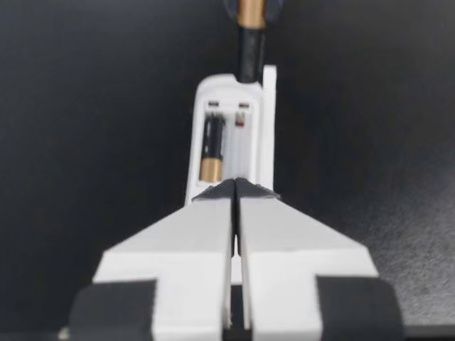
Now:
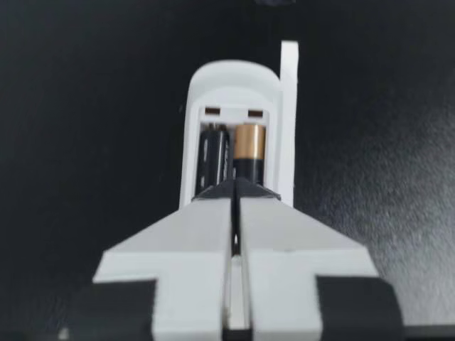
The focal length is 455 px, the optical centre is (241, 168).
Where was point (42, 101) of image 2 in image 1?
[90, 106]
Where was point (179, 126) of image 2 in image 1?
[189, 122]
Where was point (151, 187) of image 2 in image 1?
[168, 163]
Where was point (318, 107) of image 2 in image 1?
[291, 110]
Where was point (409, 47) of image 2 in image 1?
[356, 70]
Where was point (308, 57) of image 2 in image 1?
[283, 77]
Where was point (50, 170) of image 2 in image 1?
[93, 152]
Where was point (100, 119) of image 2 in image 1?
[132, 118]
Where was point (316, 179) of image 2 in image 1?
[289, 158]
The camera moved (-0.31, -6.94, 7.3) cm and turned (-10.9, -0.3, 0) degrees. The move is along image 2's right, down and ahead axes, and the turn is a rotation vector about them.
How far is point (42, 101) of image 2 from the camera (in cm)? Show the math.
In image 1: (90, 106)
Lens distortion: small
Without the rotation = (90, 106) rotated by (10.9, 0.3, 0) degrees = (86, 15)
Parallax in y = 15 - 101 = -86 px
Pixels from centre = 15 - 168 = -153 px
Depth = (focal length * move down - pixels from centre * move ahead) / parallax = (455 * (-6.94) - (-153) * 7.3) / (-86) = (-3157.7 - (-1116.9)) / (-86) = -2040.8 / (-86) = 23.7 cm
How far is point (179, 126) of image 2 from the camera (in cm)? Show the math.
In image 1: (189, 122)
Lens distortion: small
Without the rotation = (189, 122) rotated by (10.9, 0.3, 0) degrees = (189, 32)
Parallax in y = 32 - 126 = -94 px
Pixels from centre = 32 - 168 = -136 px
Depth = (focal length * move down - pixels from centre * move ahead) / parallax = (455 * (-6.94) - (-136) * 7.3) / (-94) = (-3157.7 - (-992.8)) / (-94) = -2164.9 / (-94) = 23.0 cm
